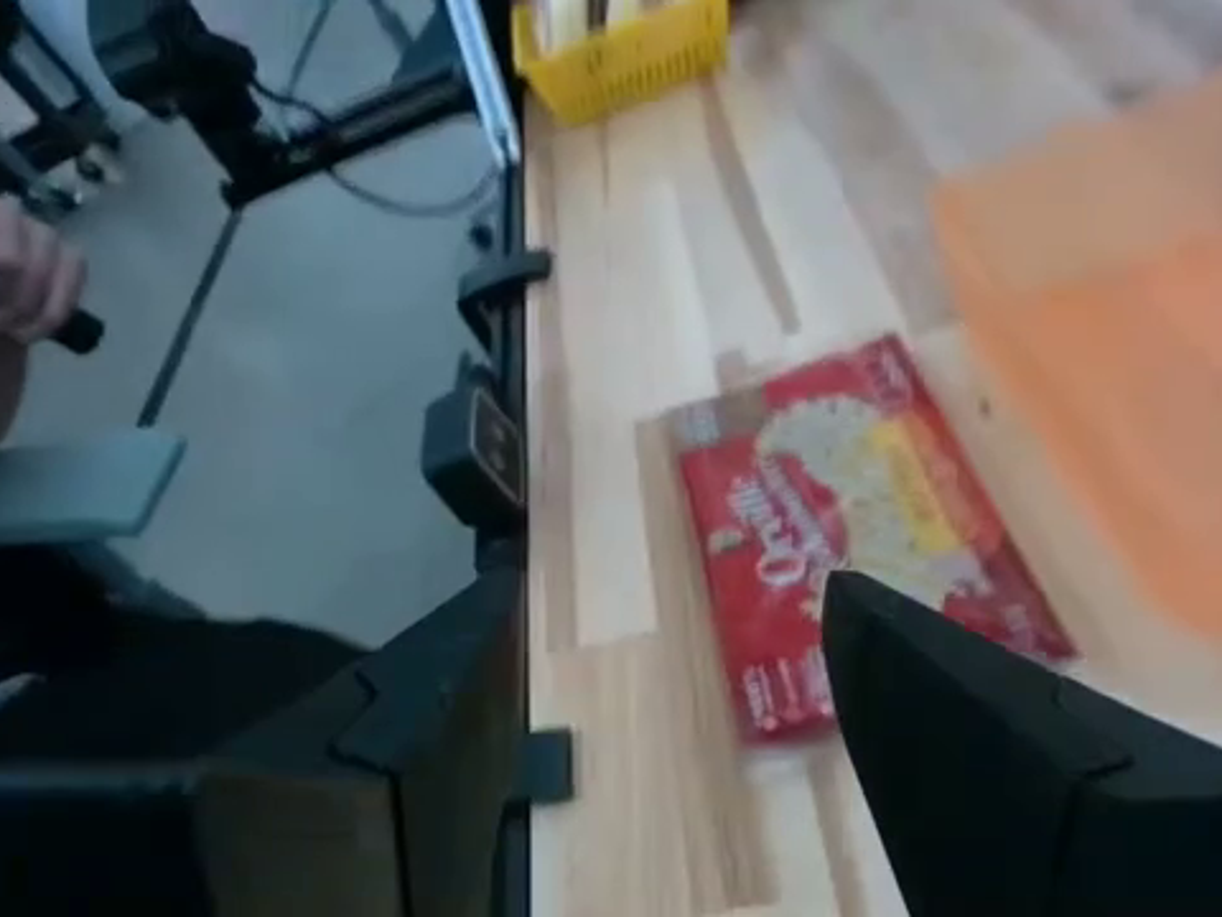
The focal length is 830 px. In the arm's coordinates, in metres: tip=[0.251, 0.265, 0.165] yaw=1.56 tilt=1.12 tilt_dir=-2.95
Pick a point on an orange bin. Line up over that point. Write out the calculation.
Orange bin: at (1177, 253)
Spot straight below the gripper: (875, 911)
Gap right in the image ≈ 0.172 m
Gap up in the image ≈ 0.233 m
Image right, in the arm's axes = (cos(yaw), sin(yaw)) = (cos(1.56), sin(1.56)) = (0.011, 1.000)
Image up, in the arm's axes = (-sin(yaw), cos(yaw)) = (-1.000, 0.011)
Move = gap right * image right + gap up * image up = 0.172 * (0.011, 1.000) + 0.233 * (-1.000, 0.011) = (-0.231, 0.175) m
Target = tip + move = (0.251, 0.265) + (-0.231, 0.175) = (0.020, 0.440) m
Distance to move = sqrt((-0.231)^2 + 0.175^2) = 0.290 m
Lined up already (within 0.02 m)? 0.290 >= 0.02, so no
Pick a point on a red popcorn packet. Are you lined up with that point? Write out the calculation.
Red popcorn packet: at (833, 485)
Spot straight below the gripper: (875, 911)
Gap right in the image ≈ 0.016 m, ignoring height (the point only appears left of the landing spot because of the viewpoint)
Gap up in the image ≈ 0.143 m
Image right, in the arm's axes = (cos(yaw), sin(yaw)) = (cos(1.56), sin(1.56)) = (0.011, 1.000)
Image up, in the arm's axes = (-sin(yaw), cos(yaw)) = (-1.000, 0.011)
Move = gap right * image right + gap up * image up = 0.016 * (0.011, 1.000) + 0.143 * (-1.000, 0.011) = (-0.143, 0.018) m
Target = tip + move = (0.251, 0.265) + (-0.143, 0.018) = (0.108, 0.283) m
Distance to move = sqrt((-0.143)^2 + 0.018^2) = 0.144 m
Lined up (within 0.02 m)? 0.144 >= 0.02, so no
